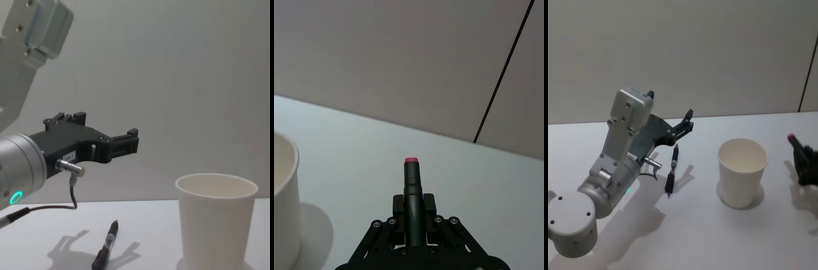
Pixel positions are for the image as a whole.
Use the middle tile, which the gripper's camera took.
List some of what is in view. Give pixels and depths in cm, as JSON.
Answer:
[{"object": "red-tip pen", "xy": [411, 186], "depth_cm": 16.0}]

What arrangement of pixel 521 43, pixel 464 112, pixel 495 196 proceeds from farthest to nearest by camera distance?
1. pixel 464 112
2. pixel 495 196
3. pixel 521 43

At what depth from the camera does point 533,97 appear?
1.052 feet

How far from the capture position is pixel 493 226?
0.938 feet

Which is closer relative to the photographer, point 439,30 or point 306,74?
point 439,30

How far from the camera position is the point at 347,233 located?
25.3 cm

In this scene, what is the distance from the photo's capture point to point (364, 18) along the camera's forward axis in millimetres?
314

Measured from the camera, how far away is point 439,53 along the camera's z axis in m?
0.32

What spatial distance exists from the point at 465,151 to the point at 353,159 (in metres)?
0.18

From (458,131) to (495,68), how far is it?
122mm

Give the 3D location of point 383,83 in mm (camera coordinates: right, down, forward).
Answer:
(-44, -86, 369)

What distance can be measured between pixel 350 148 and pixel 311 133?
0.07m

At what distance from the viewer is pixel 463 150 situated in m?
0.37

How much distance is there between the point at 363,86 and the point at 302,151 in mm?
144

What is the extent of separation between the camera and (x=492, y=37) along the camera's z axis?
28.8cm

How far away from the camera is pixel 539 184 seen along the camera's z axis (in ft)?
1.12

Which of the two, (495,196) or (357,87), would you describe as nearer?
(495,196)

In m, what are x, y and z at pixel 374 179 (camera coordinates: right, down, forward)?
(-0.049, 0.063, 0.312)
